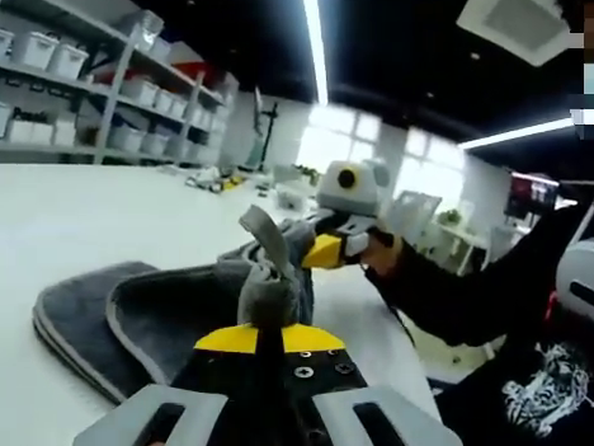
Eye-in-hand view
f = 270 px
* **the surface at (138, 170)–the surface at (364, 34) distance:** 338.5 cm
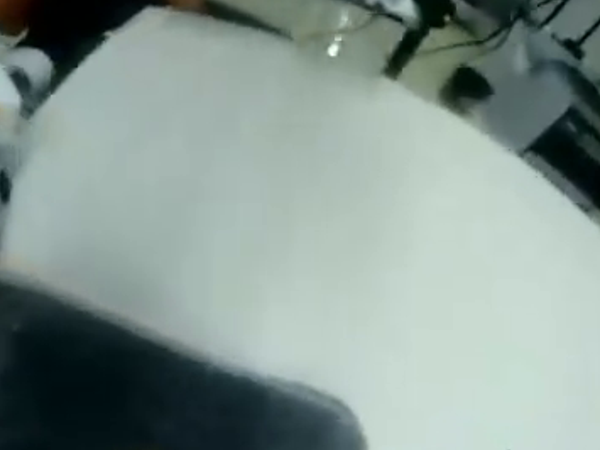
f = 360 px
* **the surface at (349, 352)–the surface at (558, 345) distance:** 32.9 cm
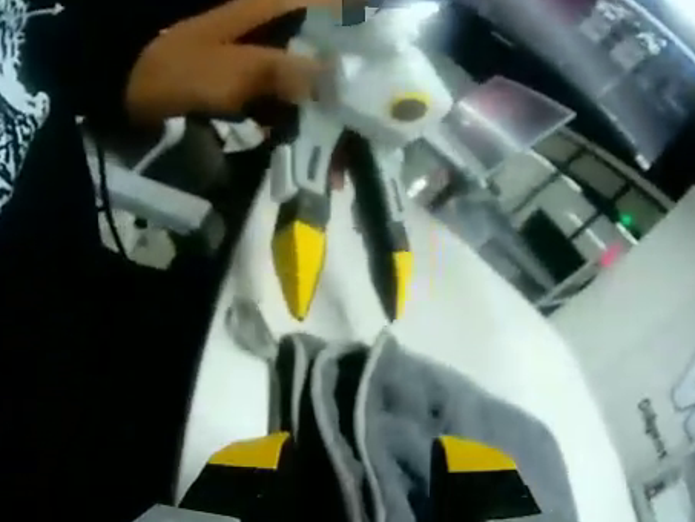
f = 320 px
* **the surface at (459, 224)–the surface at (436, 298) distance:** 208.0 cm
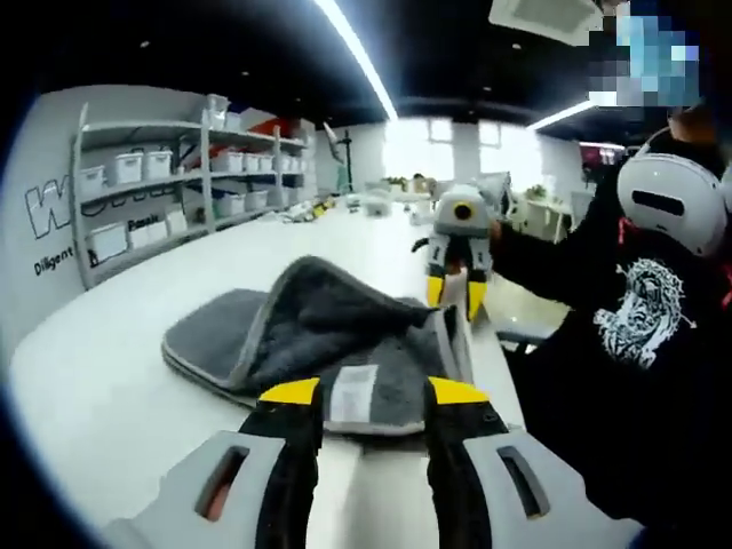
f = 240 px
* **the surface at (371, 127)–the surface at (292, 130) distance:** 202.5 cm
